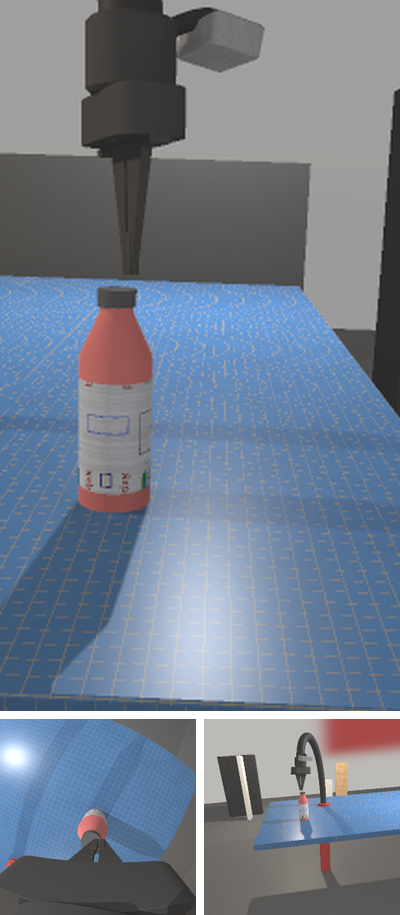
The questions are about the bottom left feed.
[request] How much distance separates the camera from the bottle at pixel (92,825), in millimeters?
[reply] 203 millimeters
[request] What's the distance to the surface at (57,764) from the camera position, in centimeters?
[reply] 31.7 centimeters
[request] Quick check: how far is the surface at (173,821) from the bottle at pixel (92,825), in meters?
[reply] 0.283 meters
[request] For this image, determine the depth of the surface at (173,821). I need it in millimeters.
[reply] 344 millimeters
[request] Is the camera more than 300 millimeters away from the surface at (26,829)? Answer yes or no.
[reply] yes
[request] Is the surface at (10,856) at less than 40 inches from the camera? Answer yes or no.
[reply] yes
